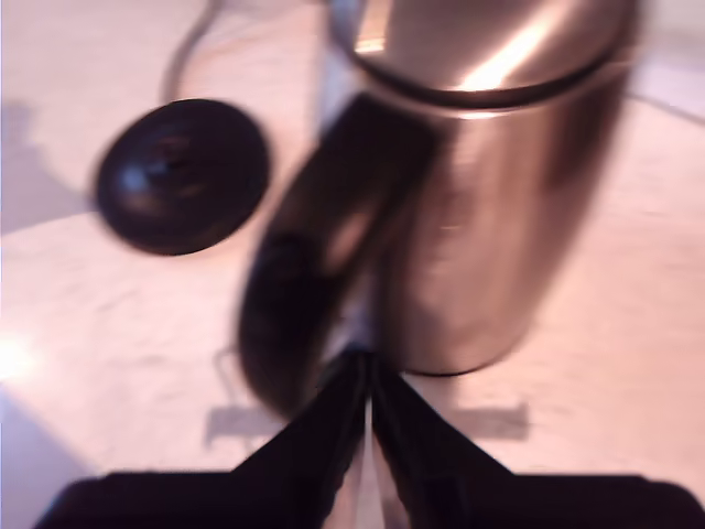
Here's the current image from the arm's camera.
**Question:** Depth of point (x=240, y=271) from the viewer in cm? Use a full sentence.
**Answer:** Point (x=240, y=271) lies at roughly 38.3 cm from the camera.

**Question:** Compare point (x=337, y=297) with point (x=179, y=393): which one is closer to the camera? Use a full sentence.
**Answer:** Looking at point (x=337, y=297) and point (x=179, y=393), what sits nearer the lens is point (x=337, y=297).

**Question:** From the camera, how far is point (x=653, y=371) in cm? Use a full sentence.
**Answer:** Point (x=653, y=371) is at a depth of 31.5 cm.

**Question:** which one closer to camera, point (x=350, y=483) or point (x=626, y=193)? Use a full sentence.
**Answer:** Of the two, point (x=350, y=483) and point (x=626, y=193), the one nearest the camera is point (x=350, y=483).

